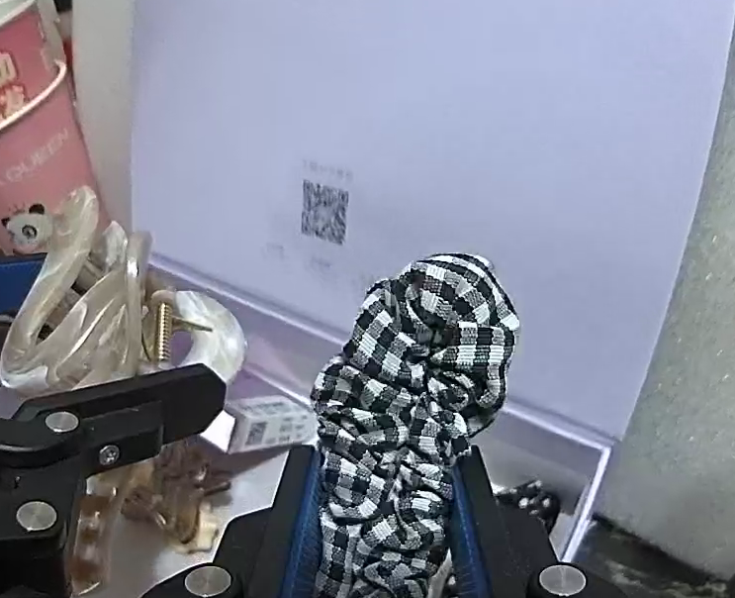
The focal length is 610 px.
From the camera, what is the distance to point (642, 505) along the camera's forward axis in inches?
7.32

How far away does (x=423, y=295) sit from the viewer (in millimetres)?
113

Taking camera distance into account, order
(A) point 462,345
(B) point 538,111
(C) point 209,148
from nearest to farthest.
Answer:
(A) point 462,345
(B) point 538,111
(C) point 209,148

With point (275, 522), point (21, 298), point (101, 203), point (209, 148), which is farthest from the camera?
point (101, 203)

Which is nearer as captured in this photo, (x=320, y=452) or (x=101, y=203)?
(x=320, y=452)

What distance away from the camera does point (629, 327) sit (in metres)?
0.157

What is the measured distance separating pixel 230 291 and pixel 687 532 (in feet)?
0.635

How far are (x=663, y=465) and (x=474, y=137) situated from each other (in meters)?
0.118

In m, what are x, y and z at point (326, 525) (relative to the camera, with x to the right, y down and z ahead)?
(-0.008, 0.041, 0.106)

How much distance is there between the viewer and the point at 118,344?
146mm

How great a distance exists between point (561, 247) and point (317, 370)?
0.380 feet

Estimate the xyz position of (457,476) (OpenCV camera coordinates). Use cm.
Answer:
(1.6, 3.2, 10.6)

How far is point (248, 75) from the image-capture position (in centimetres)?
20.1

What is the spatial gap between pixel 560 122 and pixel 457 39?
37 mm

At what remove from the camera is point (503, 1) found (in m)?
0.146

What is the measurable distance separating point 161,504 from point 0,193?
17.1 centimetres

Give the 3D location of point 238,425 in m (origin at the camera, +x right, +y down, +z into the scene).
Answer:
(-0.047, 0.046, 0.217)

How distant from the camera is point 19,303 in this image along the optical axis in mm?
176

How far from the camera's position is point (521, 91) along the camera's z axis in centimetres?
15.1

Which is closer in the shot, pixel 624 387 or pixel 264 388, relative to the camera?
pixel 624 387

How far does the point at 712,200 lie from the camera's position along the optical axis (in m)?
0.135

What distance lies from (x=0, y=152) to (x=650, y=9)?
0.883 ft

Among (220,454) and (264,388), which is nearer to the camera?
(220,454)
